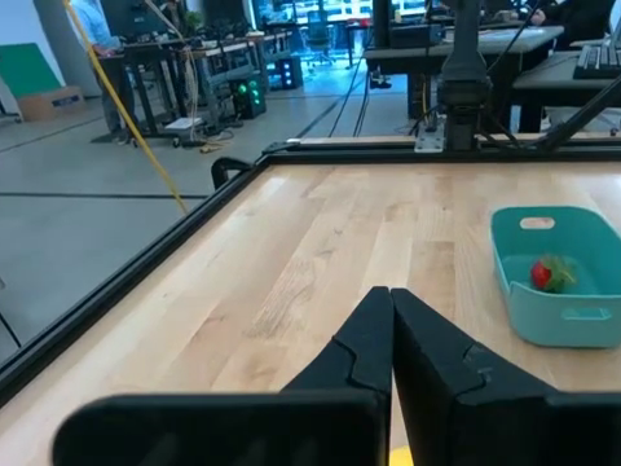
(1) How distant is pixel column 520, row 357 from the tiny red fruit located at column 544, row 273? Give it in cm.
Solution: 9.9 cm
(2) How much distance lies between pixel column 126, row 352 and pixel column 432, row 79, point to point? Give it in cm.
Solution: 104.4 cm
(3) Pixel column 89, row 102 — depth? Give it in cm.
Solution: 669.4 cm
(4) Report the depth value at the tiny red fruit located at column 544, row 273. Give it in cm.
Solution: 37.0 cm
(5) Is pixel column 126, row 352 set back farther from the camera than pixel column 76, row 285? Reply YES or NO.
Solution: NO
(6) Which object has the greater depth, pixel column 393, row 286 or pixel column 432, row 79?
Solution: pixel column 432, row 79
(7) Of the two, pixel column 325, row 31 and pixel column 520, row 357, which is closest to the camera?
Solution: pixel column 520, row 357
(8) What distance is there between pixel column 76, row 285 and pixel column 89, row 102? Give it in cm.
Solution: 542.8 cm
